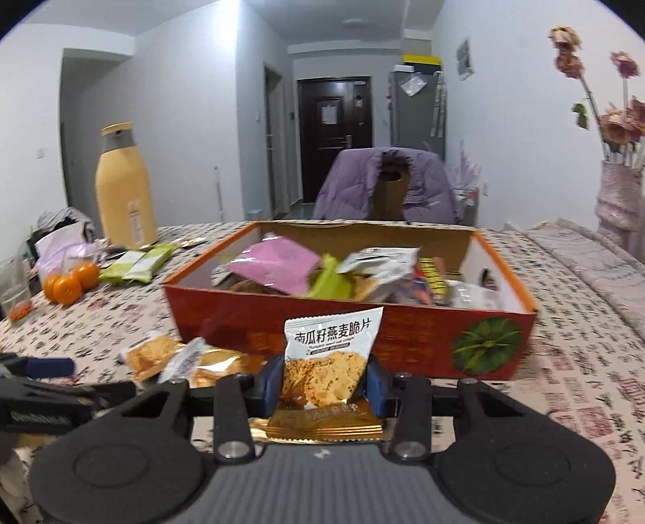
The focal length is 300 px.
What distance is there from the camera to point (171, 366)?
233 millimetres

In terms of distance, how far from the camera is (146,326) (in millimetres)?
318

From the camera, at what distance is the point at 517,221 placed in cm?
125.6

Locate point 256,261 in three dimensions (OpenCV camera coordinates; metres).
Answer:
(-0.062, -0.027, 0.269)

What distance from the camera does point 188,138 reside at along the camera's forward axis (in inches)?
97.65

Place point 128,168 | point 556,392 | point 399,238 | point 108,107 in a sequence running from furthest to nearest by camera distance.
point 108,107, point 128,168, point 399,238, point 556,392

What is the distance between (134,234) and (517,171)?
1.61 metres

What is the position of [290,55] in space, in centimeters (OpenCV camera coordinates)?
(-51.0, -368.9, 359.1)

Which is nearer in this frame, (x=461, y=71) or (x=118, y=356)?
(x=118, y=356)

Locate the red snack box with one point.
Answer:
(278, 325)

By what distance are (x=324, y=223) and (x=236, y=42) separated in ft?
9.46

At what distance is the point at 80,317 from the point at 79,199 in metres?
4.07

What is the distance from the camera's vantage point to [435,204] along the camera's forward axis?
1.13 metres

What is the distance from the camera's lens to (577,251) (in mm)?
485

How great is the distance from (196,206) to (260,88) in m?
1.55

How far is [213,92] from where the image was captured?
7.395 feet

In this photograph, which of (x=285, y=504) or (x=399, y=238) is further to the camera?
(x=399, y=238)

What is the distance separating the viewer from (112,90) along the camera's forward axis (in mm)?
2236
